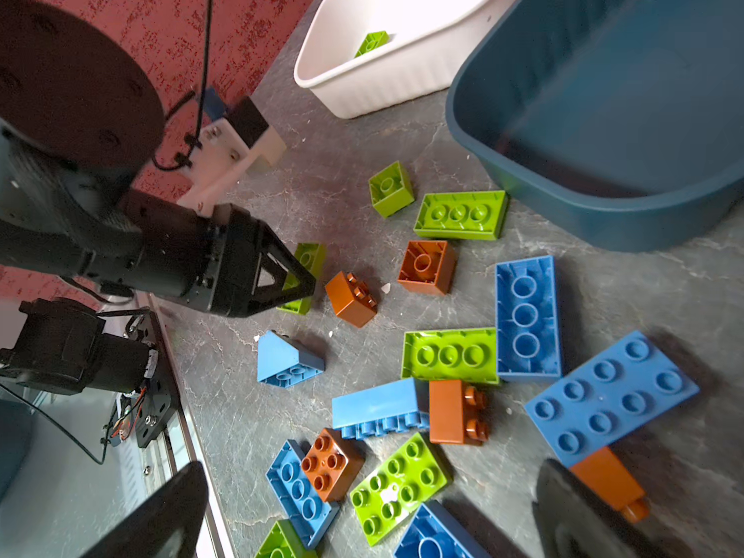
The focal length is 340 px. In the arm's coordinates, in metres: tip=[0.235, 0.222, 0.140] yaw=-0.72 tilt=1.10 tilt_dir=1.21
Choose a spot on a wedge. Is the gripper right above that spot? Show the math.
Wedge: pixel (286, 357)
Going straight down, the gripper lands at: (491, 489)
Offset right in the picture: about -0.137 m
Offset up in the picture: about 0.088 m
Picture right, in the arm's axes = (cos(yaw), sin(yaw)) = (cos(-0.72), sin(-0.72)) = (0.752, -0.659)
Picture up, in the arm's axes = (-sin(yaw), cos(yaw)) = (0.659, 0.752)
Move = offset right * picture right + offset up * picture up = -0.137 * (0.752, -0.659) + 0.088 * (0.659, 0.752) = (-0.045, 0.156) m
Goal = tip + move = (0.235, 0.222) + (-0.045, 0.156) = (0.190, 0.378) m
Distance to move = sqrt((-0.045)^2 + 0.156^2) = 0.162 m
Lined up (within 0.02 m)? 0.162 >= 0.02, so no
